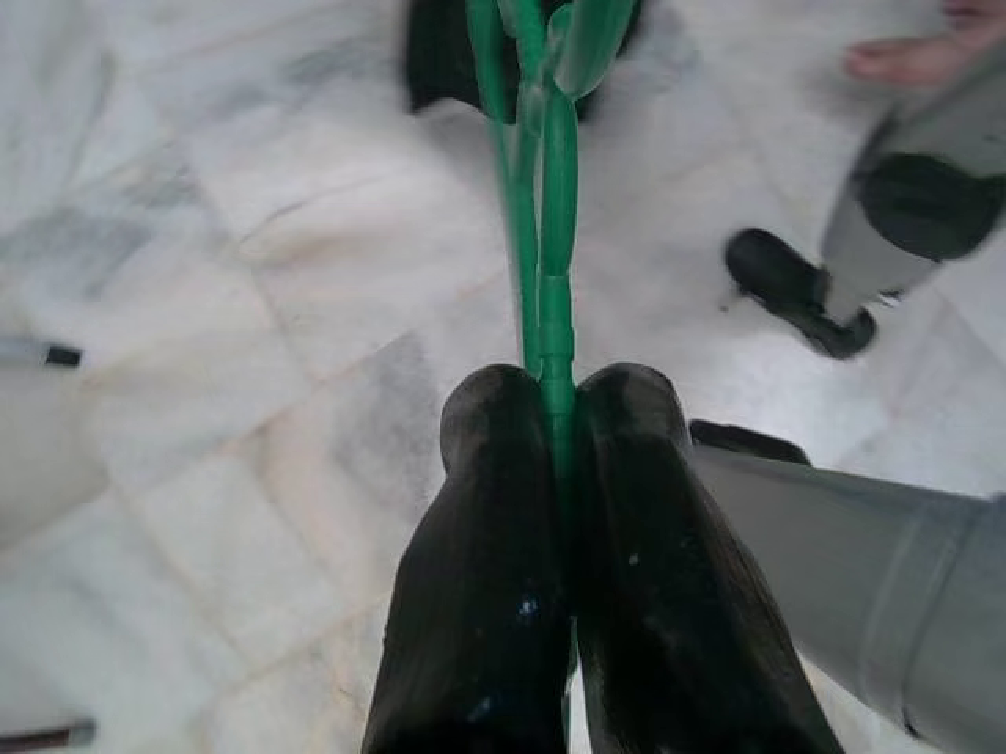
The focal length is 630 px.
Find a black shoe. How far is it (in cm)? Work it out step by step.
Position in the image: (771, 274)
Endpoints: (729, 242), (867, 346)
Span in pixels = sqrt((867 - 729)^2 + (346 - 242)^2) = 173 px
True span ≈ 19.4 cm
Distance from the camera = focal length * true span / span in pixels = 630 * 19.4 / 173 = 70.6 cm
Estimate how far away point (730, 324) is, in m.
0.73
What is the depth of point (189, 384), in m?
0.73
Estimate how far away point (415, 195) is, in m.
0.73
